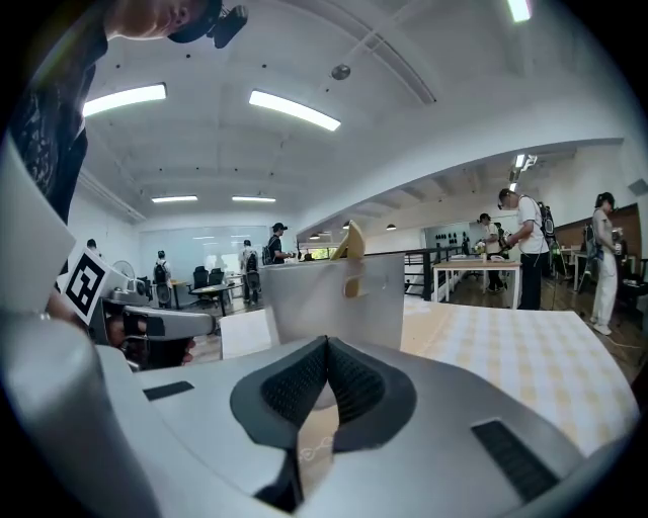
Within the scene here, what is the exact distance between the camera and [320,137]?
3.363 m

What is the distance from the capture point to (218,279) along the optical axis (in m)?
4.694

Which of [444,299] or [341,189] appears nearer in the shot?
[444,299]

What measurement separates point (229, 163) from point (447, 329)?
5723 millimetres

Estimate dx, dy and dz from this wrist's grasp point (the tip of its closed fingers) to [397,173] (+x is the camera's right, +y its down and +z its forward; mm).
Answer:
(1528, -1917, 2688)

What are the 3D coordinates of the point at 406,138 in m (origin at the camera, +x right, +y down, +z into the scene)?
(1.650, -2.518, 2.390)

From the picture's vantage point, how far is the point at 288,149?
370.9 centimetres

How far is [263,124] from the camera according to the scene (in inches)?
109.79

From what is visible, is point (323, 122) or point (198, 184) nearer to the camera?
point (323, 122)

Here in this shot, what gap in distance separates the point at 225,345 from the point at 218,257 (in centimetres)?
608.0

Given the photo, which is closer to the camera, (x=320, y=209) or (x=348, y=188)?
(x=348, y=188)

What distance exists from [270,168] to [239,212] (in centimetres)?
236.8

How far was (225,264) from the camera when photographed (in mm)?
5231

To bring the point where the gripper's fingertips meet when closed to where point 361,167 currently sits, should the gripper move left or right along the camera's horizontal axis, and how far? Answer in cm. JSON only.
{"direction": "right", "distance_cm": 92.2}

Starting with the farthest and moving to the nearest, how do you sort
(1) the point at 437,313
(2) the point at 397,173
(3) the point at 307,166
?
1. (3) the point at 307,166
2. (2) the point at 397,173
3. (1) the point at 437,313

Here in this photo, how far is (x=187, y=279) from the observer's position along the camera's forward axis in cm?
452.7

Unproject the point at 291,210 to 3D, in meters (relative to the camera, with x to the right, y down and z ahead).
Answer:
(-1.543, -2.270, 6.571)

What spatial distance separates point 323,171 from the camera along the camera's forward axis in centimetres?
450.7

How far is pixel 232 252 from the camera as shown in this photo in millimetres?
5426

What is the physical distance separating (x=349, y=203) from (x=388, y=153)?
5.265 feet

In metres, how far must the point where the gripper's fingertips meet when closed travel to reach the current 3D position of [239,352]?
0.437

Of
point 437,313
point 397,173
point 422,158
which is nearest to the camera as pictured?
point 437,313

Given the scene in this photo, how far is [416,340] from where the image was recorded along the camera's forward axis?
1.200 feet

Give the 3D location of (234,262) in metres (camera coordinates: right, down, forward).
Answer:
(-3.518, 0.043, 5.391)

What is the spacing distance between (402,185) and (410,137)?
1.039m

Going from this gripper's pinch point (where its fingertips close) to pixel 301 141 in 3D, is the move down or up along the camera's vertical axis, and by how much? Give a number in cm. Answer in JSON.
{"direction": "up", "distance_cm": 329.5}

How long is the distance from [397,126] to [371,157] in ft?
3.001
